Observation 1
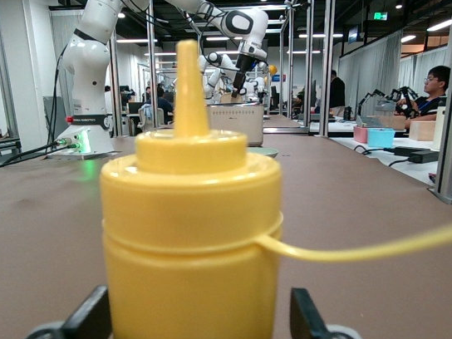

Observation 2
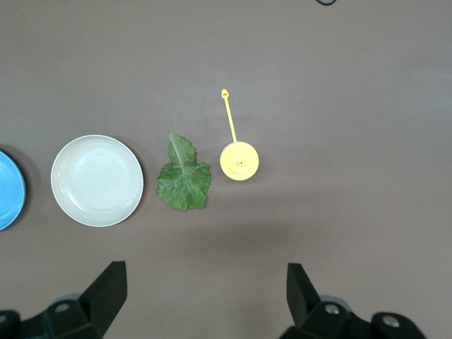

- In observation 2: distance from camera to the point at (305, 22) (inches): 22.5
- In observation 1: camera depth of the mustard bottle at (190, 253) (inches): 3.3
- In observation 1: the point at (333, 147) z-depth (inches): 51.9
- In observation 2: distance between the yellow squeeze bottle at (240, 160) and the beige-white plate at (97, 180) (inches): 13.6
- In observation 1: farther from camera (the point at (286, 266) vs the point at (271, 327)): point at (286, 266)
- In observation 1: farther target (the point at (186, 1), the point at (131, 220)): point at (186, 1)
